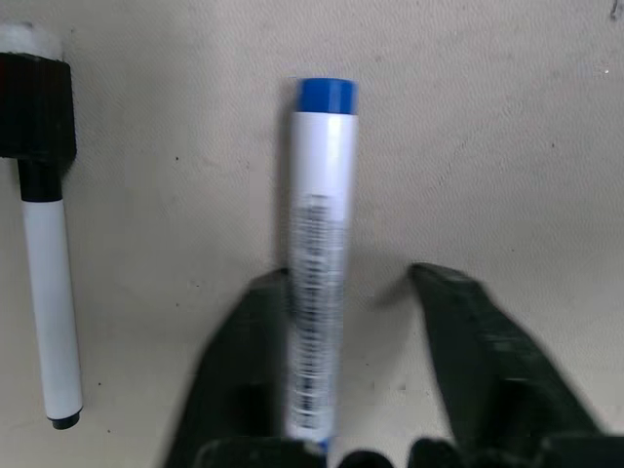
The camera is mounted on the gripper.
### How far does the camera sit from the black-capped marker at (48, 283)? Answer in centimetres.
11.0 centimetres

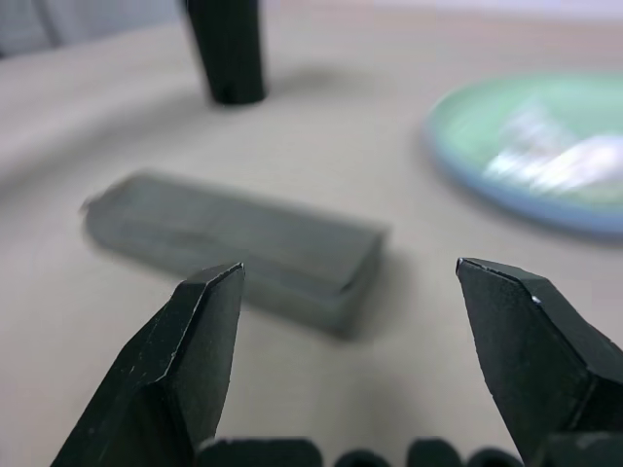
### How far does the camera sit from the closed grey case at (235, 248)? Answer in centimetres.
16.4 centimetres

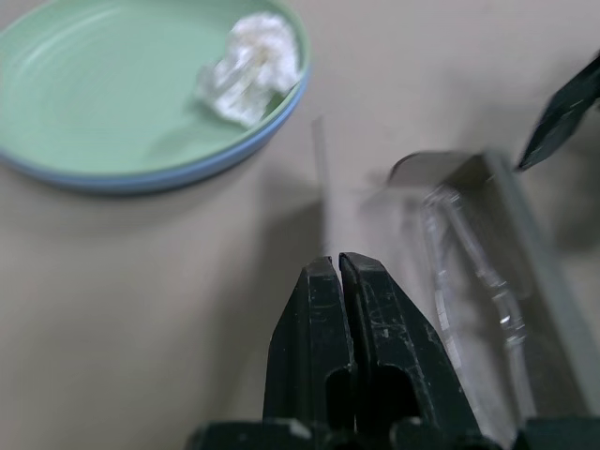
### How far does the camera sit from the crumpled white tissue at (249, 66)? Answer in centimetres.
21.0 centimetres

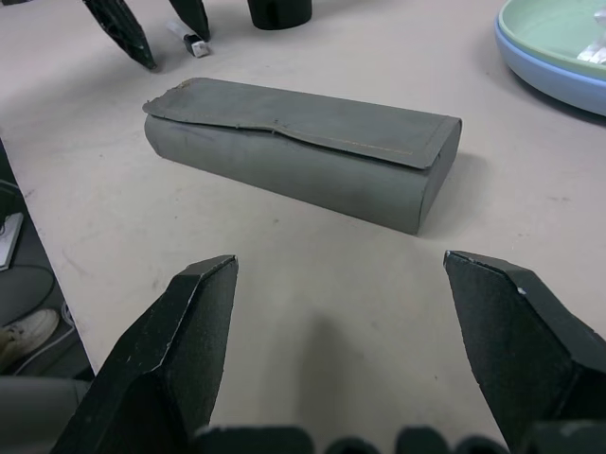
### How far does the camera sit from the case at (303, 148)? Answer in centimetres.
15.4 centimetres

